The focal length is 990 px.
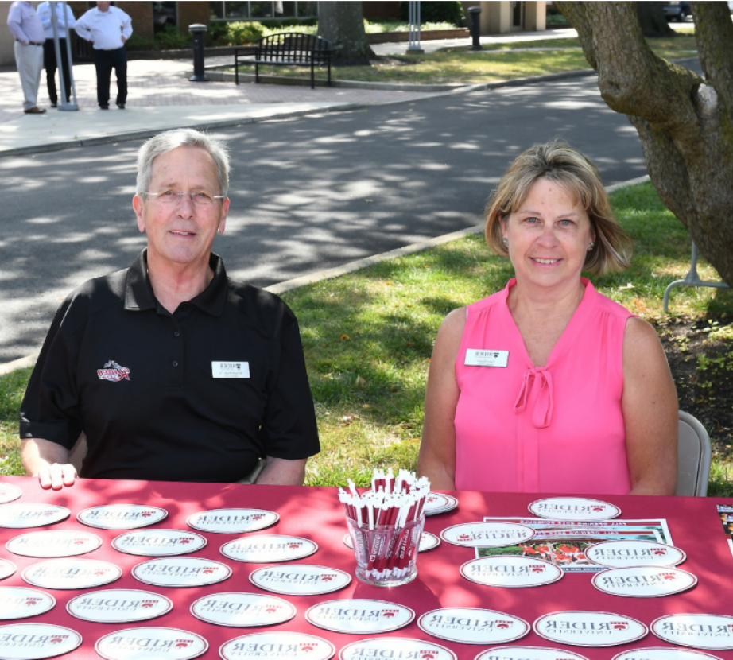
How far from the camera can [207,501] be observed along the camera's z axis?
2.53 metres

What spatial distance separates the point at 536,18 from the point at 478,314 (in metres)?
44.1

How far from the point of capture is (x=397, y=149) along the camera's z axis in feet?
46.3

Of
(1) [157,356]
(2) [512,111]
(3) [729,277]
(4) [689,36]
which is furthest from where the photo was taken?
(4) [689,36]

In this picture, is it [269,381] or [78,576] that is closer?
[78,576]

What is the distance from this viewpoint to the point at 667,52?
28625mm

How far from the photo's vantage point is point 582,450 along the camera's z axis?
303cm

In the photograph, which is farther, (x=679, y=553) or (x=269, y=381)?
(x=269, y=381)

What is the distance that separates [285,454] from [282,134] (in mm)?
12848

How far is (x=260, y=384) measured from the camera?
325 cm

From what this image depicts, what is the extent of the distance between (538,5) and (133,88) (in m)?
26.6

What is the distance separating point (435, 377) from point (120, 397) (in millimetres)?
1015

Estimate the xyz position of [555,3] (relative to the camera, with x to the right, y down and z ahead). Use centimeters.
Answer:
(95, -163, 496)

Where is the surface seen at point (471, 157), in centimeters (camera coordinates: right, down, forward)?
(144, -236, 1352)

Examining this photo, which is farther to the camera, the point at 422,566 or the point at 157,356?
the point at 157,356

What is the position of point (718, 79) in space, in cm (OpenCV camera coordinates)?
(180, -128, 507)

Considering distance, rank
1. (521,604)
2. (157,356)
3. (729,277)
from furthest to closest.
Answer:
(729,277) → (157,356) → (521,604)

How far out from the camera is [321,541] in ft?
7.64

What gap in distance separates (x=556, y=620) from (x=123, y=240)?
25.7 feet

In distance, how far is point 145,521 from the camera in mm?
2424

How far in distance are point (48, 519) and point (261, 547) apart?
56 cm

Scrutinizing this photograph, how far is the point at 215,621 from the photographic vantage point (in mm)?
1962

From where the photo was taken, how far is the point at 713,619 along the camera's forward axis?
197cm
